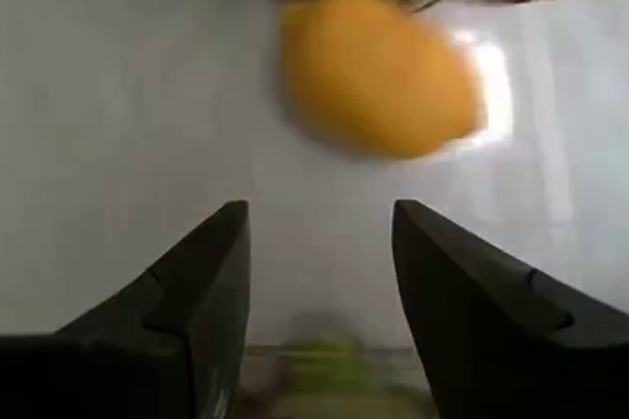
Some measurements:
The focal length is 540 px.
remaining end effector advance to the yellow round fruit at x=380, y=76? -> approx. 8.5 centimetres
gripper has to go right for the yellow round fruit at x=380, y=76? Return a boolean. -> true
